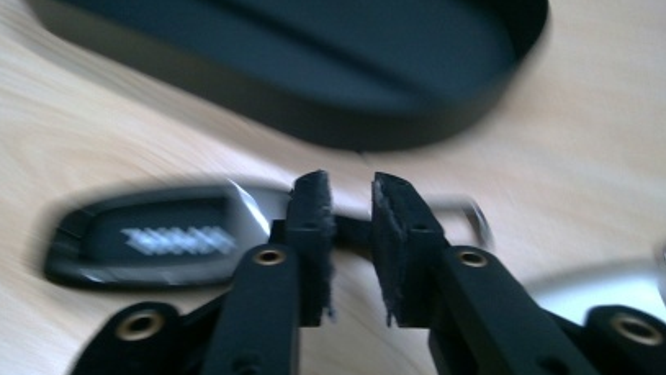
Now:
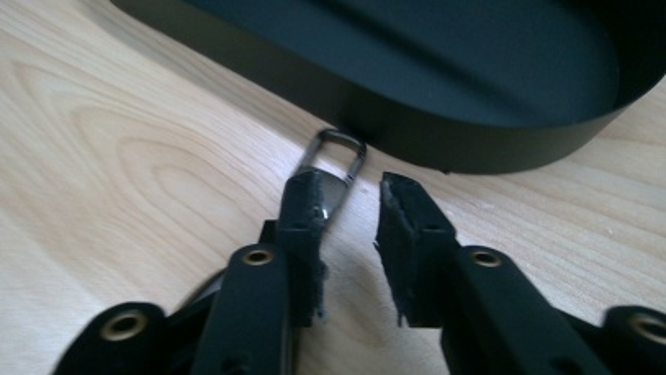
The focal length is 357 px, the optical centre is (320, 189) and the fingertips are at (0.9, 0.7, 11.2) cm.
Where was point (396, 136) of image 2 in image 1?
[317, 128]
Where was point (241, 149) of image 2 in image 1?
[168, 151]
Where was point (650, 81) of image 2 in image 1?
[528, 44]
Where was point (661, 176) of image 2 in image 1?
[554, 139]
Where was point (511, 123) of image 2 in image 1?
[416, 104]
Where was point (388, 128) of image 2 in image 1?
[310, 122]
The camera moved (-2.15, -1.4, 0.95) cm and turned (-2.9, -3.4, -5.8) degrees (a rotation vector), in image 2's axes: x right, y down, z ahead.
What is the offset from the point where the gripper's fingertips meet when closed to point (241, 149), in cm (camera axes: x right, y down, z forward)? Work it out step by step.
In image 1: (168, 151)
Lens distortion: small
With the camera's turn undone = (168, 151) rotated by (2.9, 3.4, 5.8) degrees = (197, 120)
Disparity in x = 197 - 241 = -44 px
Pixels from centre = 197 - 320 = -123 px
Depth = (focal length · move right - pixels from centre · move ahead) / disparity = (357 · (-2.15) - (-123) · 0.95) / (-44) = (-767.55 - (-116.85)) / (-44) = -650.7 / (-44) = 14.8 cm
Right of the camera = (x - centre x) · depth / focal length = (241 - 320) · 14.8 / 357 = -3.3 cm
Down from the camera = (y - centre y) · depth / focal length = (149 - 189) · 14.8 / 357 = -1.7 cm
From the fingertips = (right, down, depth) - fingertips = (-3.3, -1.7, 14.8) - (0.9, 0.7, 11.2) = (-4.2, -2.4, 3.6) cm
Would the fingertips close on that exact spot? no
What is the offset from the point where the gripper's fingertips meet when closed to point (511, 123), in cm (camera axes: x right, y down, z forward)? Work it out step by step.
In image 1: (416, 104)
Lens distortion: small
With the camera's turn undone = (416, 104) rotated by (2.9, 3.4, 5.8) degrees = (450, 95)
Disparity in x = 450 - 511 = -61 px
Pixels from centre = 450 - 320 = 130 px
Depth = (focal length · move right - pixels from centre · move ahead) / disparity = (357 · (-2.15) - 130 · 0.95) / (-61) = (-767.55 - 123.5) / (-61) = -891.05 / (-61) = 14.6 cm
Right of the camera = (x - centre x) · depth / focal length = (511 - 320) · 14.6 / 357 = 7.8 cm
Down from the camera = (y - centre y) · depth / focal length = (123 - 189) · 14.6 / 357 = -2.7 cm
From the fingertips = (right, down, depth) - fingertips = (7.8, -2.7, 14.6) - (0.9, 0.7, 11.2) = (6.9, -3.4, 3.4) cm
Would the fingertips close on that exact spot? no
